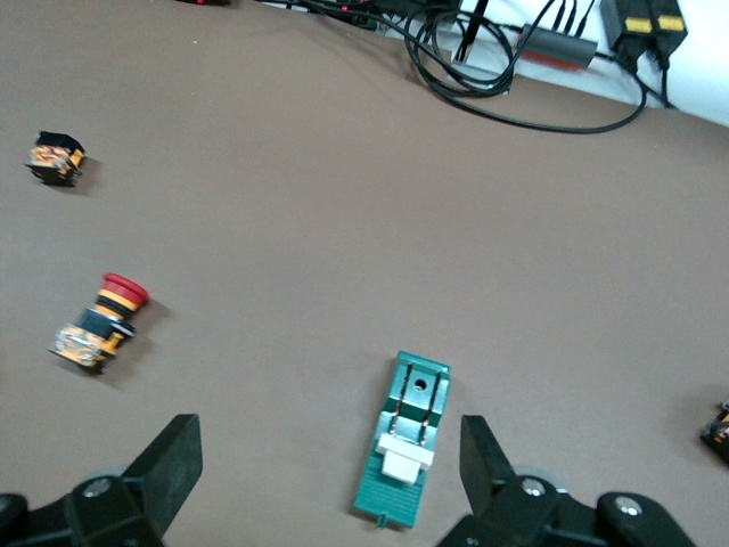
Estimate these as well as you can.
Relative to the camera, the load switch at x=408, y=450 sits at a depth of 0.29 m.
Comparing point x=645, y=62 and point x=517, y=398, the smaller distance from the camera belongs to point x=517, y=398.
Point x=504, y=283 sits 0.41 m from the camera.
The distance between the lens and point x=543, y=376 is 0.37 m.
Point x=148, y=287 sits 0.39 m from the camera.
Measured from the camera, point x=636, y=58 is 0.56 m away.
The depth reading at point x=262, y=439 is 0.34 m.
